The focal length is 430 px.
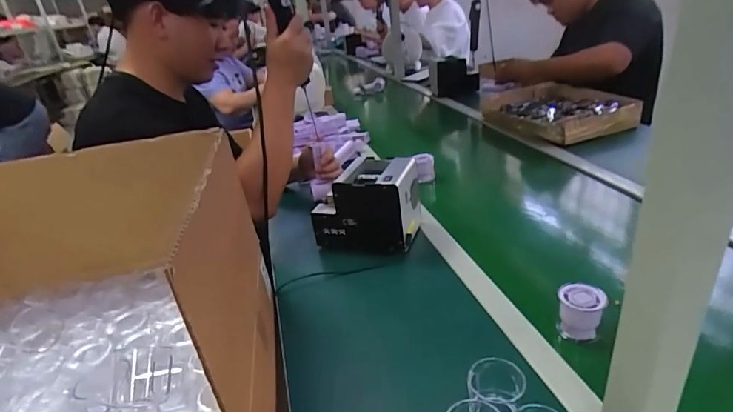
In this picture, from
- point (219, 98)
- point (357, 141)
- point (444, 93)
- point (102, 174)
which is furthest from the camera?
point (219, 98)

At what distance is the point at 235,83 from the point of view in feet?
8.107

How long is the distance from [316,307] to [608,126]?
0.913 m

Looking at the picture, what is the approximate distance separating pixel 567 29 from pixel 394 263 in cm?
147.9

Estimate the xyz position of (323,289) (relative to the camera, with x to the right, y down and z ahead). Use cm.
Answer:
(-7.5, 14.7, 76.2)

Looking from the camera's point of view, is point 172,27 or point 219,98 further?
point 219,98

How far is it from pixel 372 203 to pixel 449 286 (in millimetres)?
194

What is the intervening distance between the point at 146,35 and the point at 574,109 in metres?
1.177

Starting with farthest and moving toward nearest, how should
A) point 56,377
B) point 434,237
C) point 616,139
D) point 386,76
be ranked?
point 386,76 → point 616,139 → point 434,237 → point 56,377

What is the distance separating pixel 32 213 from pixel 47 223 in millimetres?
24

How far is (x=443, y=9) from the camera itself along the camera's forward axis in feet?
8.236

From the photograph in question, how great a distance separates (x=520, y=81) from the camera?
5.411ft

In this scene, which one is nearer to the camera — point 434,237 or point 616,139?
point 434,237

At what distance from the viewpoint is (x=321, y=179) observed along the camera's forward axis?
41.35 inches

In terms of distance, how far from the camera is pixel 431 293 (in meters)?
0.711

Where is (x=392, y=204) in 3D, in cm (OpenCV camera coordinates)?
(4.6, -0.3, 75.8)

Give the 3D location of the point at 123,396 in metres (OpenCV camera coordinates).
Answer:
(-0.276, 0.216, 0.492)

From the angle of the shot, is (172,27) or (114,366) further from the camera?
(172,27)

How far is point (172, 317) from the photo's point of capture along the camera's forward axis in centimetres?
59.7

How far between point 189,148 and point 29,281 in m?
0.339

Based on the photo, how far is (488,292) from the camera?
65.5cm

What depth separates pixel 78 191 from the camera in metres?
0.642

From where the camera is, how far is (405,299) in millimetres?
723
